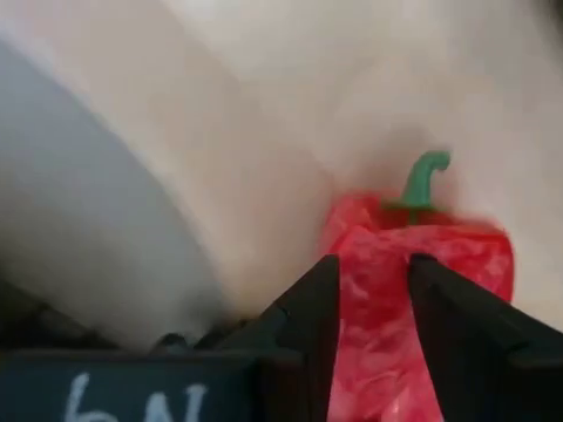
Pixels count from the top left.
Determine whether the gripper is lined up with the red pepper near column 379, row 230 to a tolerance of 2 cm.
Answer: yep
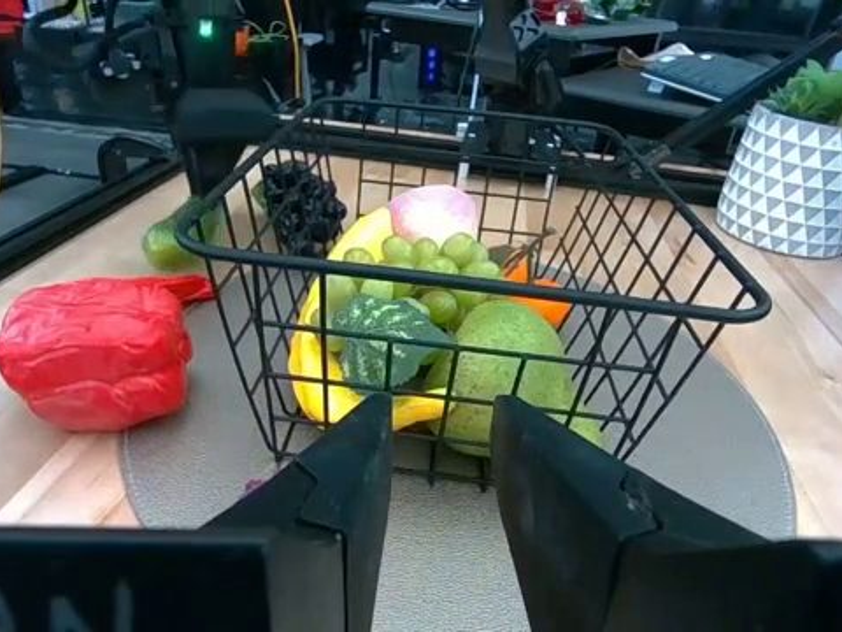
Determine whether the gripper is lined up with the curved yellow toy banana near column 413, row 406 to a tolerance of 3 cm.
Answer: nope
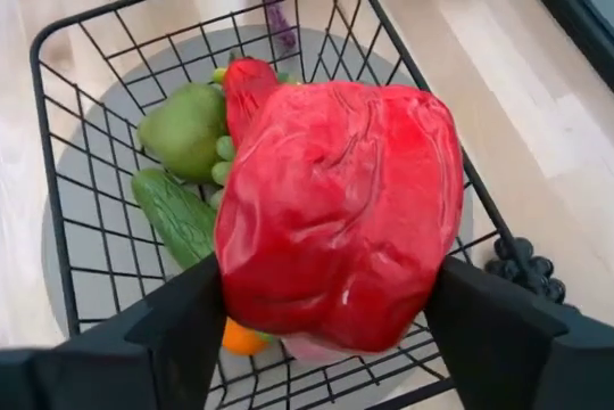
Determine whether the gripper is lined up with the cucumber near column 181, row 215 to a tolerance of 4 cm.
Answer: nope
